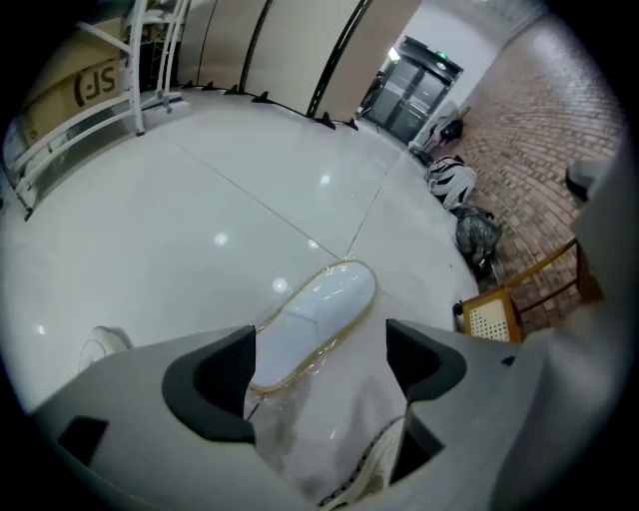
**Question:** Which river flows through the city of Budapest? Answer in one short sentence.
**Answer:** The Danube flows through Budapest.

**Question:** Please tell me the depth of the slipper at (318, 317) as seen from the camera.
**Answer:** Approx. 8.7 inches

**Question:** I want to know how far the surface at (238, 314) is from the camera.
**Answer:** Approx. 7.4 inches

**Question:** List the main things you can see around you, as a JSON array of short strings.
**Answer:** ["white slipper-shaped object", "glossy white floor", "cardboard box", "white metal rack", "chair with a woven seat", "brick-patterned surface", "black plastic bag", "beige panels", "glass door", "shoes"]

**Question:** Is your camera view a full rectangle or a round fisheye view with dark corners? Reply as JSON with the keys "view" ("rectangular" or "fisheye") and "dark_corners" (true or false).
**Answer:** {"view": "fisheye", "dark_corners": true}

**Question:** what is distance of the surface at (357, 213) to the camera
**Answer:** Approx. 17.1 inches

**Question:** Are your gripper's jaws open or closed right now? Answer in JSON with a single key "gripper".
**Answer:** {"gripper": "open"}

